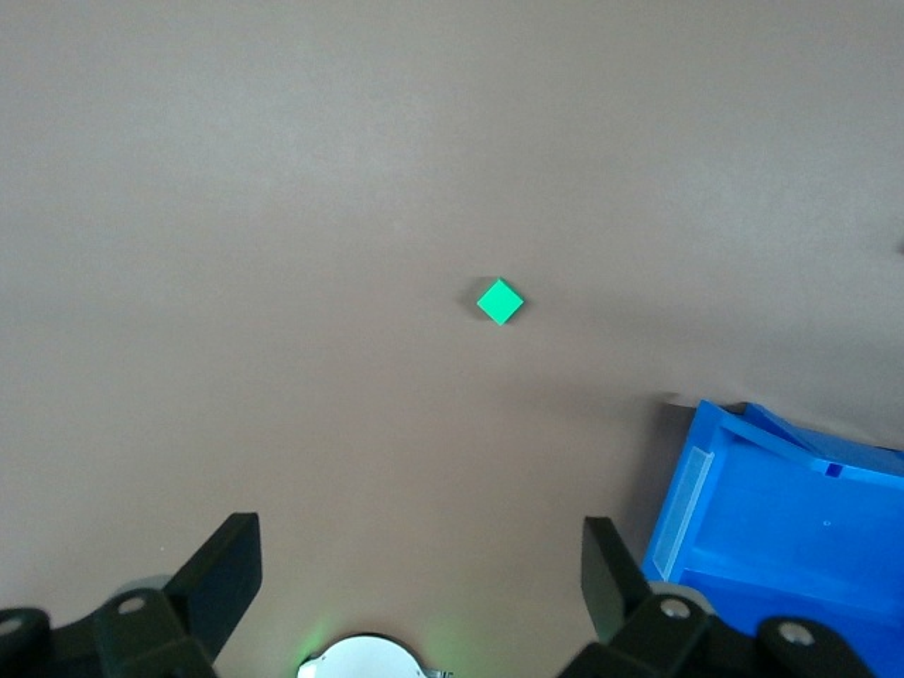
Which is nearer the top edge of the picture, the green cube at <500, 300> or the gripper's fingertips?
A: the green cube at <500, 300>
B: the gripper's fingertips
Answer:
A
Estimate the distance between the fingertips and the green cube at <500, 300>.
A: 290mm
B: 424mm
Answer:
B
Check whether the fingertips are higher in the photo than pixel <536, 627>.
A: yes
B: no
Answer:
A
